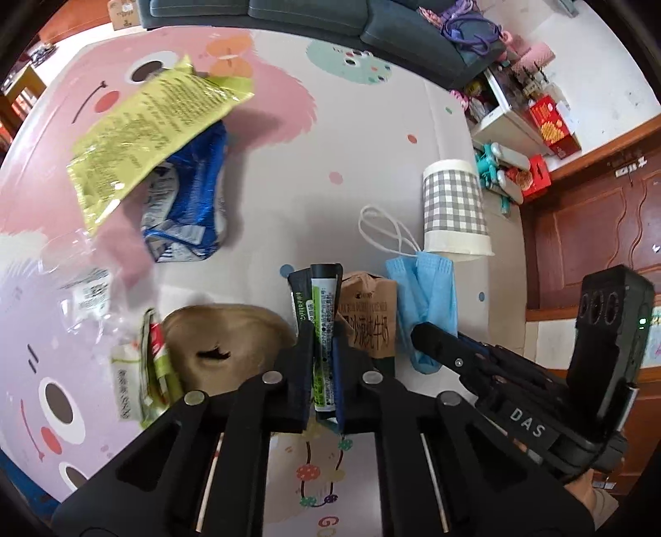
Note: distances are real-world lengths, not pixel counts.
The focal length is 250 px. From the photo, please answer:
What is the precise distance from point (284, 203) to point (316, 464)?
208 mm

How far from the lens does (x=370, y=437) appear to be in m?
0.17

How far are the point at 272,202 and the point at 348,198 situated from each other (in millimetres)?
62

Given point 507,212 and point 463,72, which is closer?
point 463,72

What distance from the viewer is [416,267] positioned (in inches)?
6.96

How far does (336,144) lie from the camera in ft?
0.69

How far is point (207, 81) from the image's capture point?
0.422ft

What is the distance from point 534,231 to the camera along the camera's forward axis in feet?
5.03

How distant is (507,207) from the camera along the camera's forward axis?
1403 mm

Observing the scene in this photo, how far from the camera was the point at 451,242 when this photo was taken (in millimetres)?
175

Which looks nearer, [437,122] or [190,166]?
[190,166]

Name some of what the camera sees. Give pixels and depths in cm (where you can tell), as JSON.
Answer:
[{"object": "yellow-green bag", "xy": [153, 119], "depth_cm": 11.7}, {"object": "brown milk carton", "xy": [368, 314], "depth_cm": 15.2}, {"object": "mask", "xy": [426, 297], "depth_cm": 16.4}, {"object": "play mat", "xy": [289, 174], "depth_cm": 19.2}, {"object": "sofa", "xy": [289, 12]}, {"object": "clear plastic wrapper", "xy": [79, 289]}]

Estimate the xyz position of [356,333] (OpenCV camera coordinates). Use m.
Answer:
(0.018, 0.044, 0.148)

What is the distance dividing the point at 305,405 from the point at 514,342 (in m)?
1.76

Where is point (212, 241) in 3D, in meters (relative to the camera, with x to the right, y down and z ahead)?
(-0.069, -0.012, 0.144)

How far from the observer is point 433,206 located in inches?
7.55

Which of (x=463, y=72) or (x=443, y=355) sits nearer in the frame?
(x=443, y=355)

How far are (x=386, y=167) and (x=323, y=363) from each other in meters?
0.18
